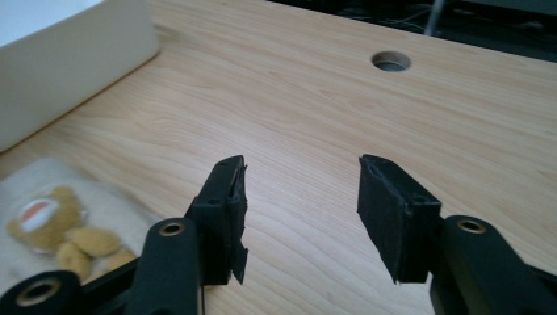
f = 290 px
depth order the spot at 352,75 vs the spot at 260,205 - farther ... The spot at 352,75.
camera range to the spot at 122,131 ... 314mm.
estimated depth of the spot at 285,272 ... 206mm.
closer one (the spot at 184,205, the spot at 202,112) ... The spot at 184,205.
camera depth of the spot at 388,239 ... 79mm.
